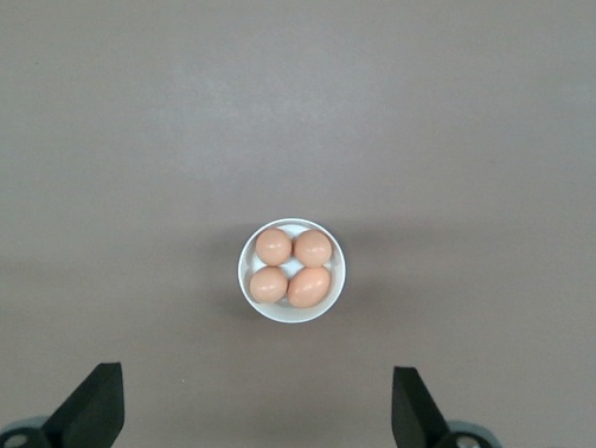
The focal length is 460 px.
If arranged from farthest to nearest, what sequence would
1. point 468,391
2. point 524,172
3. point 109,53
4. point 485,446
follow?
point 468,391
point 524,172
point 109,53
point 485,446

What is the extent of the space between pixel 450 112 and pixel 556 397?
0.39 meters

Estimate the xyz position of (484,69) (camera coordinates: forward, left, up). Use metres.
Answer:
(0.537, -0.220, 0.183)

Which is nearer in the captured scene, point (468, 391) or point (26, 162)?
point (26, 162)

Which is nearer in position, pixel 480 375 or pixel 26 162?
pixel 26 162

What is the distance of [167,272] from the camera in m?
0.56

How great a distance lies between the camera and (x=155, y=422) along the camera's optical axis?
22.99 inches

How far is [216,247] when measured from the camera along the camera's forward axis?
1.824 ft

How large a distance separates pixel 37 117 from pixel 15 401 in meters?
0.35

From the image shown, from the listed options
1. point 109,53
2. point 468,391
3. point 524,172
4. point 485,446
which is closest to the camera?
point 485,446

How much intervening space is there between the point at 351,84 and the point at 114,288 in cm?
37.7

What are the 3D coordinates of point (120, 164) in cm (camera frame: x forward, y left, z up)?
(53.9, 21.1, 7.1)

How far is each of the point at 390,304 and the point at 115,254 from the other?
0.34 meters

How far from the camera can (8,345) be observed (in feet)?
1.85

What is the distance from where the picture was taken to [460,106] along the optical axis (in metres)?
0.54

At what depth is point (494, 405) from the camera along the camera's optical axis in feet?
1.95

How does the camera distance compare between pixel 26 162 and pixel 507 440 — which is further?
pixel 507 440

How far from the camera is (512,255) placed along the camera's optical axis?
56.9cm

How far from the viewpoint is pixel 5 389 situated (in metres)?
0.57

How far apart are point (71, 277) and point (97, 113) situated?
0.662ft

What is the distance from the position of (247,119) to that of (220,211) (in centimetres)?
11.4

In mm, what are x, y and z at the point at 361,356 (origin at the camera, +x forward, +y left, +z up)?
(581, -80, -165)

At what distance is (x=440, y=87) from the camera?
0.54 meters
